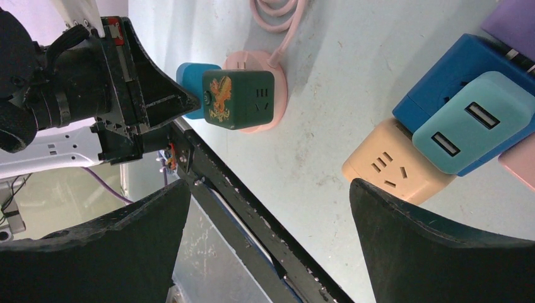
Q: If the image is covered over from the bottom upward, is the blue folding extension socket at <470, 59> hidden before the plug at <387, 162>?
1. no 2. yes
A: 1
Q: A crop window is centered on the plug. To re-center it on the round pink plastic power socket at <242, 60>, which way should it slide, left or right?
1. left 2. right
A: 1
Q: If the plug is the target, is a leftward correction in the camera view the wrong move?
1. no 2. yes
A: 2
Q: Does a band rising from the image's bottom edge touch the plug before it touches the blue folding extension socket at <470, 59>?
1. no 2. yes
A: 2
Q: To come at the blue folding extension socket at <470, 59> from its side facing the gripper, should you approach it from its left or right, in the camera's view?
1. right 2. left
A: 2
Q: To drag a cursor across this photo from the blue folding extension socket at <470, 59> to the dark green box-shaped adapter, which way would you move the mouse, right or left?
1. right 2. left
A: 2
